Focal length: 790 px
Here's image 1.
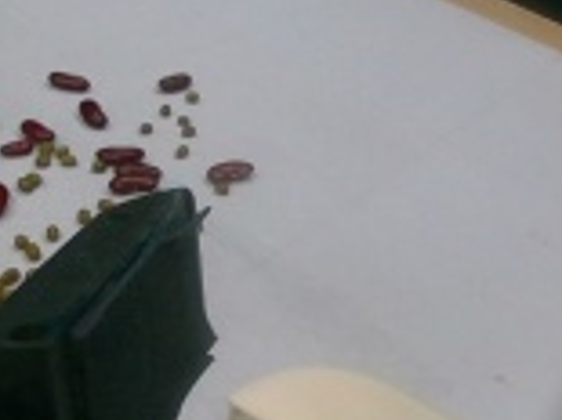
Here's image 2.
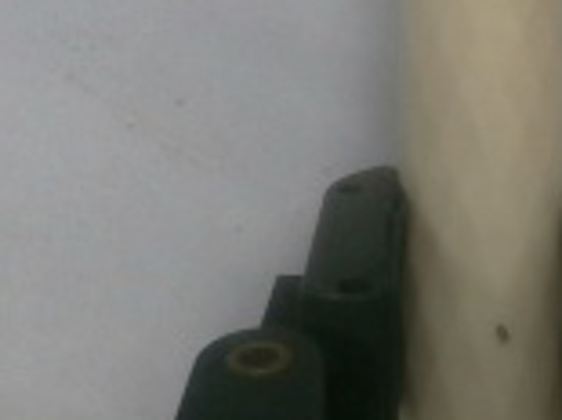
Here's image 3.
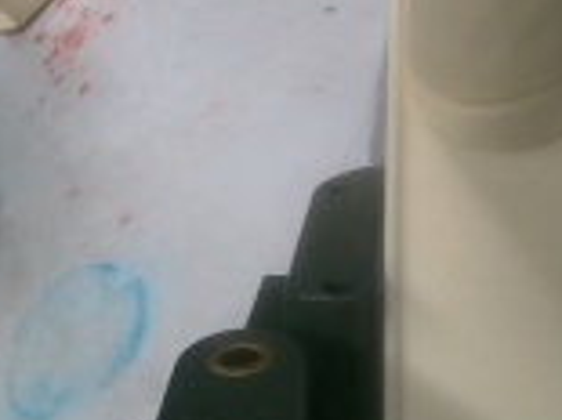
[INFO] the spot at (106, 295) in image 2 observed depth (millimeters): 115
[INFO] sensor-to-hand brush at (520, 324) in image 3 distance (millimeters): 81
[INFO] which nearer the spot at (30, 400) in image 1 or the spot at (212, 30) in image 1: spot at (30, 400) in image 1
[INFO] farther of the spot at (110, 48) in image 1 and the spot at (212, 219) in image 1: spot at (110, 48) in image 1
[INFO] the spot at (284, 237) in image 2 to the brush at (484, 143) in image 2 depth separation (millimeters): 27
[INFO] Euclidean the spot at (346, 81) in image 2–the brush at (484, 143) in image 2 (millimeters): 37
